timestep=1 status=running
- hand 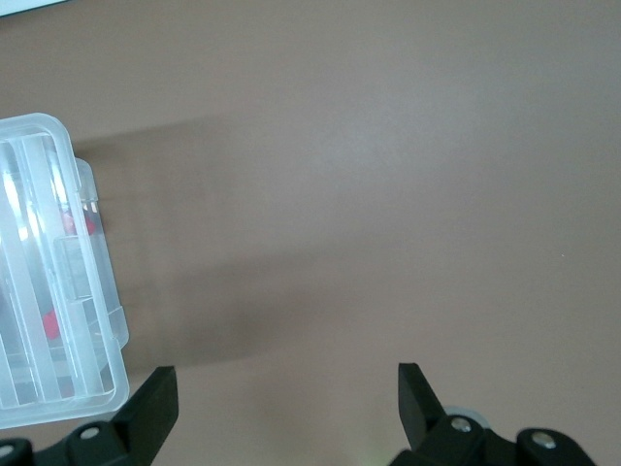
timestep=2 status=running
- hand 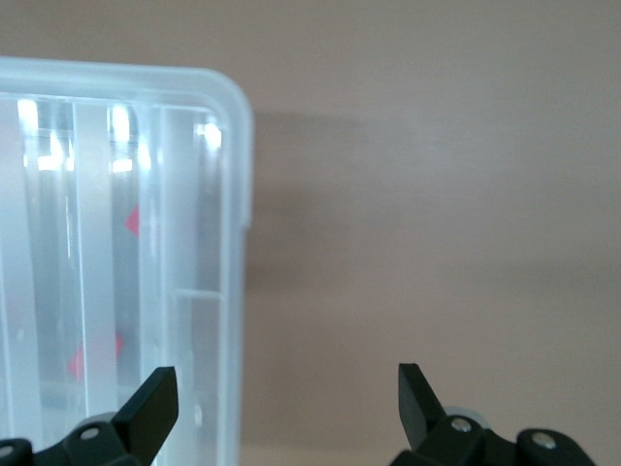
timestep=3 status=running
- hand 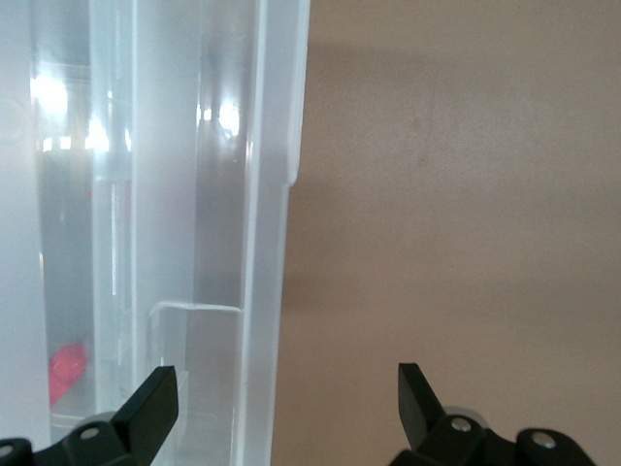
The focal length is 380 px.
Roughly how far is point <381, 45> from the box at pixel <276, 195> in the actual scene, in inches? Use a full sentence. The vector from point <381, 45> to the box at pixel <276, 195> has a length of 7.7 in.
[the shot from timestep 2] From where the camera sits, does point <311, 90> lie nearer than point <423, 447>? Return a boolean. False
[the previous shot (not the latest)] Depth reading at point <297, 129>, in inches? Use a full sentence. Relative to the camera, point <297, 129> sits at a depth of 16.5 in.
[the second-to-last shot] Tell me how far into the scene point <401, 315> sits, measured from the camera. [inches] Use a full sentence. The photo places point <401, 315> at a depth of 17.9 in.
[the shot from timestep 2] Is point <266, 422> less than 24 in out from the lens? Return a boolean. True
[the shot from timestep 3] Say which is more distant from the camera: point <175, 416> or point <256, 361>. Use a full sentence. Seen from the camera, of point <175, 416> and point <256, 361> the further one is point <256, 361>.
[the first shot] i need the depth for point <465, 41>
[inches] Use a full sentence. The range from the camera to point <465, 41> is 23.1 in.
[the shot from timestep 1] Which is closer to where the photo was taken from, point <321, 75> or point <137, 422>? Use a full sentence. Comparing point <321, 75> with point <137, 422>, the nearer to the camera is point <137, 422>.
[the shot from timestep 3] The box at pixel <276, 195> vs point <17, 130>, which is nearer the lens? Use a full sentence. Checking the box at pixel <276, 195> against point <17, 130>, the one with less depth is the box at pixel <276, 195>.
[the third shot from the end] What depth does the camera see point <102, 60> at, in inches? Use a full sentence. The z-distance from the camera to point <102, 60> is 24.2 in.
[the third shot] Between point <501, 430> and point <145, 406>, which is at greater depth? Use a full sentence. Between point <145, 406> and point <501, 430>, the one that lies farther from the camera is point <501, 430>.
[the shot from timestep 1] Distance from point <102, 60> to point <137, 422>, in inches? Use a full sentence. Taking depth into account, point <137, 422> and point <102, 60> are 26.5 in apart.
